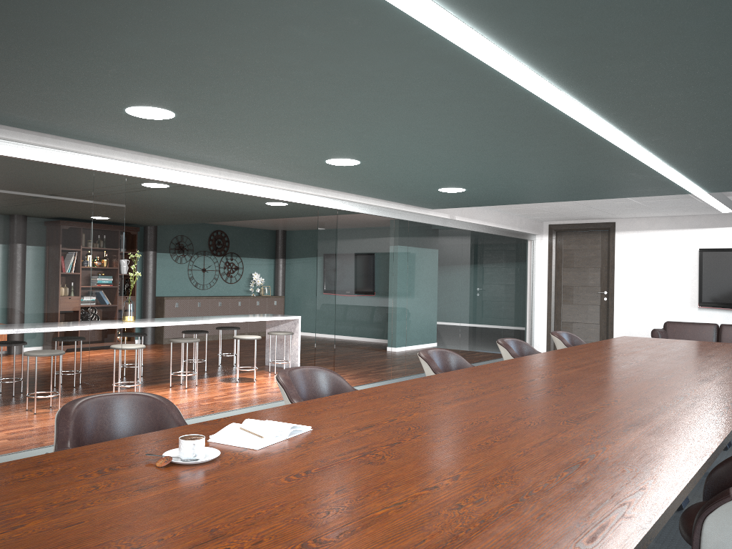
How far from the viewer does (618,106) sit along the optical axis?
9.90ft

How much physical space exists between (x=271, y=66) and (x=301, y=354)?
25.5ft

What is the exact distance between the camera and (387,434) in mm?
1951

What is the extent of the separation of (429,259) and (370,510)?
6.42 metres

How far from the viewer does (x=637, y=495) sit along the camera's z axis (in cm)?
144

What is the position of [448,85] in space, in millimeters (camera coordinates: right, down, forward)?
(357, -818, 2743)

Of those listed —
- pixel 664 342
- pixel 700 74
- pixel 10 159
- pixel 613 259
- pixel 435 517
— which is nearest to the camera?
pixel 435 517

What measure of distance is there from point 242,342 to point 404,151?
8078 mm

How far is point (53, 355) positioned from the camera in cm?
402

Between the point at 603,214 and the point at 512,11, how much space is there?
7649 mm

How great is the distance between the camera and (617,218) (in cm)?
950

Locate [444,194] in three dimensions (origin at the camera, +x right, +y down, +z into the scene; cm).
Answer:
(76, -78, 612)

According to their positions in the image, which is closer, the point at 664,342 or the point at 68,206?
the point at 68,206

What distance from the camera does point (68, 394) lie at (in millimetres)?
4107

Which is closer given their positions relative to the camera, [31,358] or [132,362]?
[31,358]

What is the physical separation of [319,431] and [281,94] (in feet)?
5.39

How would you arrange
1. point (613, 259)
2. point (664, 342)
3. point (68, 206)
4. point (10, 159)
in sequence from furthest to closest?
point (613, 259) → point (664, 342) → point (68, 206) → point (10, 159)

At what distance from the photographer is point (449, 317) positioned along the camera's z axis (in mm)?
8030

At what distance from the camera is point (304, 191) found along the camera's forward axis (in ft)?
18.8

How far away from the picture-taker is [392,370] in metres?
7.04

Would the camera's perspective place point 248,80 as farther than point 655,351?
No

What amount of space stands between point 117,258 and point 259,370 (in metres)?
3.98

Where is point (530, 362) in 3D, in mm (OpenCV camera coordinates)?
(996, 532, 3850)
